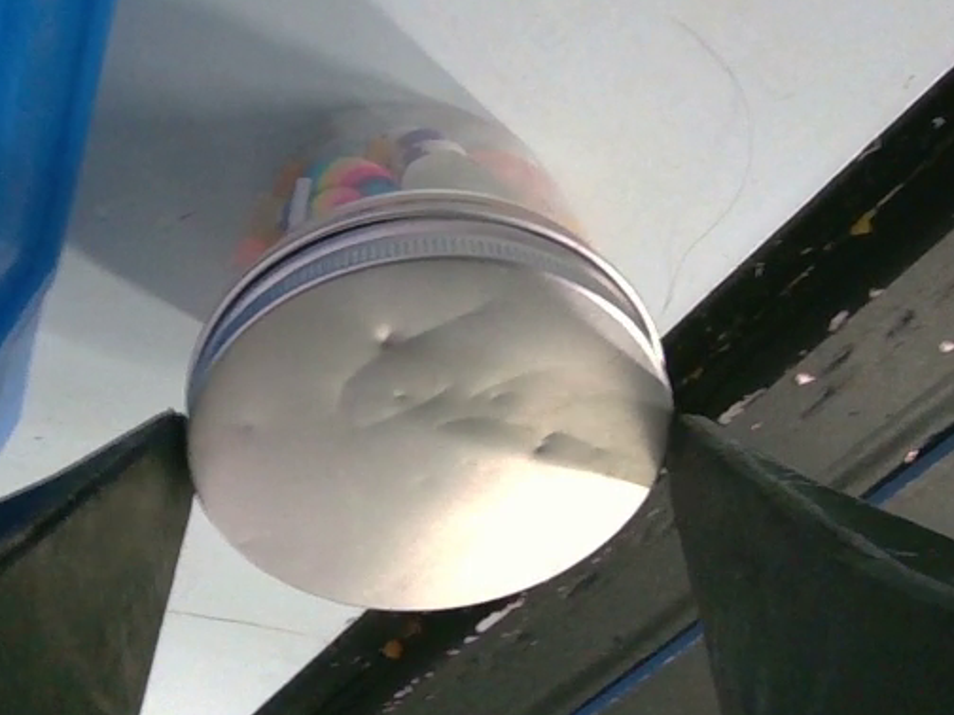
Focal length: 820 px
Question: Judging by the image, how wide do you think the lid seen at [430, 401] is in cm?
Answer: 7.9

